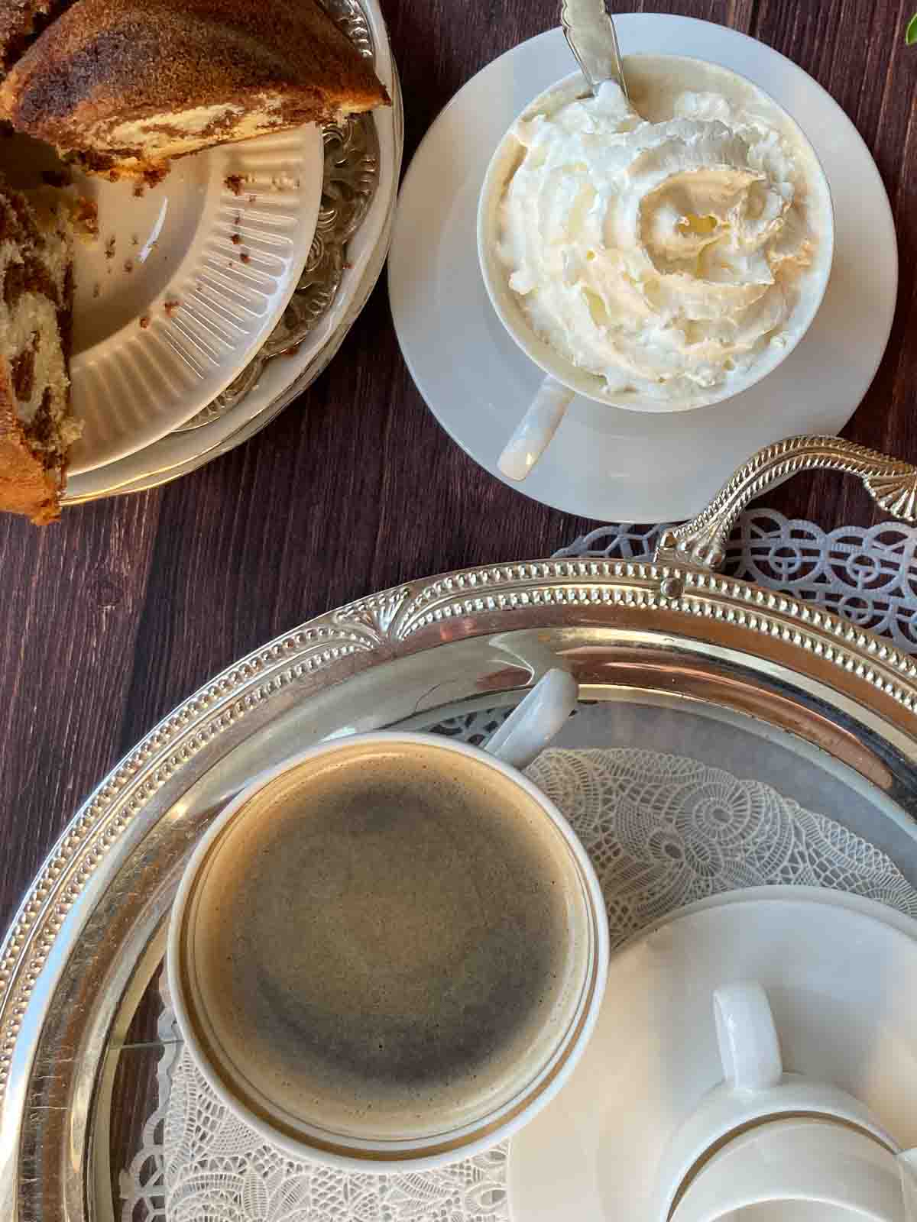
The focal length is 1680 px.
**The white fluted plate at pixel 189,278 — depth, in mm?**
496 mm

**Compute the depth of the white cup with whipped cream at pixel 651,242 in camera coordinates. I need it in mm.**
466 mm

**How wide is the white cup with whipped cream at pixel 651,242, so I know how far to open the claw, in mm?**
101 mm

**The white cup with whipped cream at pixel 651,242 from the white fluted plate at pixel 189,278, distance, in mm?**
136 mm

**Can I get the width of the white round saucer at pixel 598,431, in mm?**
151 mm

